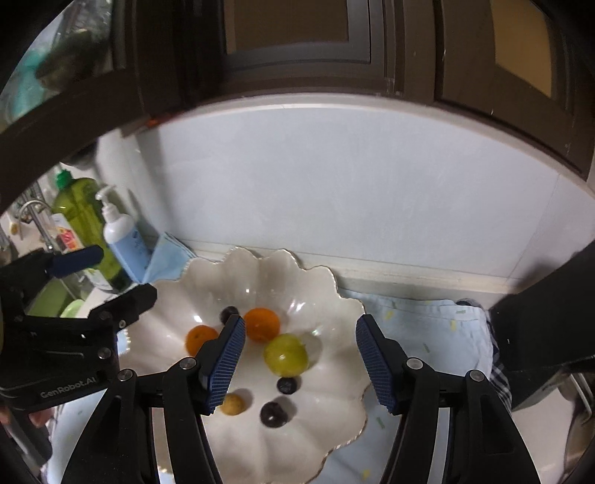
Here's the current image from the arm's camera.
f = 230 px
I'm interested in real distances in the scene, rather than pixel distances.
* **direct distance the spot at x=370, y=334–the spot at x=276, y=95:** 251 millimeters
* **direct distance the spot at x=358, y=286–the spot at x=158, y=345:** 276 millimeters
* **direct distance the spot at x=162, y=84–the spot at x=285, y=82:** 173 millimeters
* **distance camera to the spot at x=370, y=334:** 97 millimeters
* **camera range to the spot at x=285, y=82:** 262 millimeters
